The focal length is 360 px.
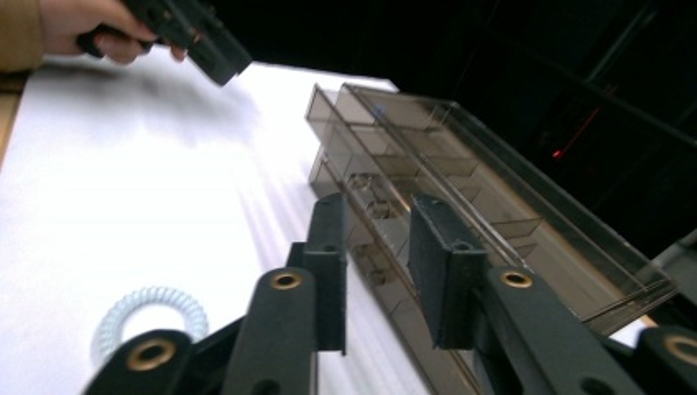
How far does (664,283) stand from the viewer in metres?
0.219

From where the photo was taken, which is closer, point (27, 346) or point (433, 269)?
point (433, 269)

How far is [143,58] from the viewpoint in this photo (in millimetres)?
413

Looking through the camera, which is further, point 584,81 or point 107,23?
point 584,81

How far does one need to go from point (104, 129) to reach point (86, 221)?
0.356 ft

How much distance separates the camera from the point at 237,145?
1.157 feet

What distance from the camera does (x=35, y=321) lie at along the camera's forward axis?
0.593ft

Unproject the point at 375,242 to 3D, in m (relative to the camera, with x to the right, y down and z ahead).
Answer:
(0.020, 0.033, 0.262)

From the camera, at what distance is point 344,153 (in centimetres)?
24.2

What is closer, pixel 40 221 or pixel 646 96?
pixel 40 221

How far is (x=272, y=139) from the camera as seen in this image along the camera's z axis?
1.258ft

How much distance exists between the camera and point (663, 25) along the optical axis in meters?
1.321

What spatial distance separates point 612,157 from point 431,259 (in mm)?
1740

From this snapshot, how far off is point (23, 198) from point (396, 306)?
25.6 centimetres

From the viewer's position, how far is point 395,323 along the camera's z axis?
24.8 cm

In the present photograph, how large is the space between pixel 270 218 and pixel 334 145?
85mm

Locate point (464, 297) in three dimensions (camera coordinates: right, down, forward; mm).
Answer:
(25, 21, 77)
